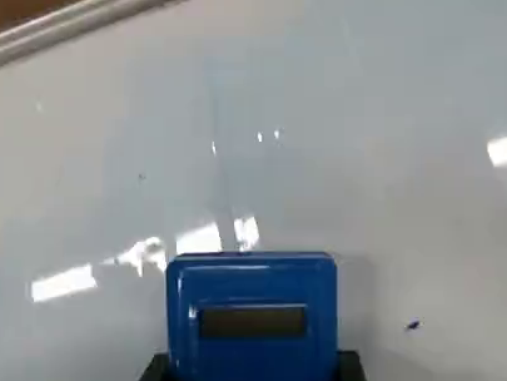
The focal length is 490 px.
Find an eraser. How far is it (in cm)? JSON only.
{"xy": [249, 328], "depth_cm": 13.3}
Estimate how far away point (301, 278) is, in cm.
13.3
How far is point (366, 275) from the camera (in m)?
0.170
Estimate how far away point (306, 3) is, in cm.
18.6
